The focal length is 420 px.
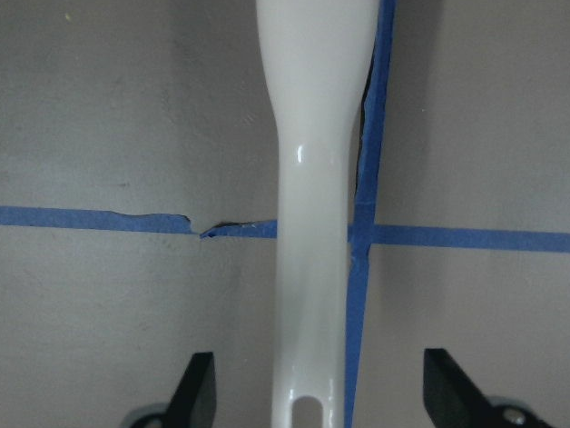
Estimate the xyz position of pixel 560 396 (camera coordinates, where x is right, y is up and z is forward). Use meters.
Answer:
(0.149, -0.099, 0.226)

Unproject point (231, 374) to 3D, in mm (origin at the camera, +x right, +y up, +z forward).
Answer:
(-29, -88, 231)

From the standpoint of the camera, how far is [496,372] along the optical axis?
22.2 cm

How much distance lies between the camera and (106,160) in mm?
198

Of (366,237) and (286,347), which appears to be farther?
(366,237)

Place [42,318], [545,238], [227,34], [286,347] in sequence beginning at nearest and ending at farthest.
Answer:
[286,347], [227,34], [545,238], [42,318]

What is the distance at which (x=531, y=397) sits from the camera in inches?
8.91

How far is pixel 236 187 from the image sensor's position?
0.651ft

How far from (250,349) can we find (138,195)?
9.9 cm

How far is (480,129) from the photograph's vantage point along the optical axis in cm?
18.5

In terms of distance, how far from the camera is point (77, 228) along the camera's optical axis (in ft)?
0.686

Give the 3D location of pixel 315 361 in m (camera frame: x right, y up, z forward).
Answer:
(0.010, -0.047, 0.135)

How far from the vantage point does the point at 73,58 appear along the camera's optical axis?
0.604 ft

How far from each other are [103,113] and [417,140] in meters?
0.142

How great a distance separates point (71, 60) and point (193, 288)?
120 millimetres

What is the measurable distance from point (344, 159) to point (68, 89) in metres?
0.133

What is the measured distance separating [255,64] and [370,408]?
0.190m

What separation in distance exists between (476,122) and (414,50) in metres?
0.042

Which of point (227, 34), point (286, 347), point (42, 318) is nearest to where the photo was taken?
point (286, 347)

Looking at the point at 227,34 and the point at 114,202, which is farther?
the point at 114,202

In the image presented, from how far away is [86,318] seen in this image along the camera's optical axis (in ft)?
0.739

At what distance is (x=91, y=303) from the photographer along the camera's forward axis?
8.75 inches
